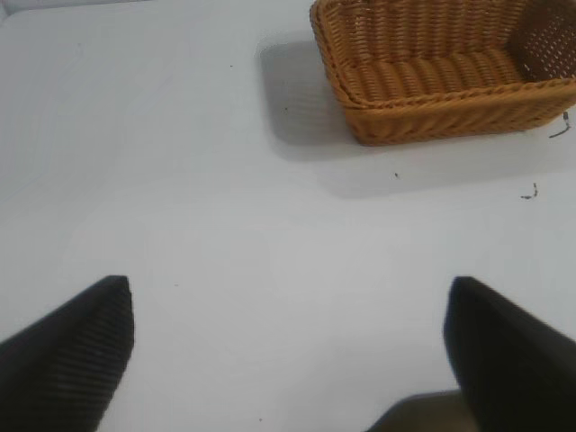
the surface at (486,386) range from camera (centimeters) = 10
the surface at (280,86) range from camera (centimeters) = 50
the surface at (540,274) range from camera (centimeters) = 37
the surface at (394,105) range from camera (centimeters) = 37
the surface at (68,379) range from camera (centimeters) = 9
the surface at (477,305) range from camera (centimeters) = 11
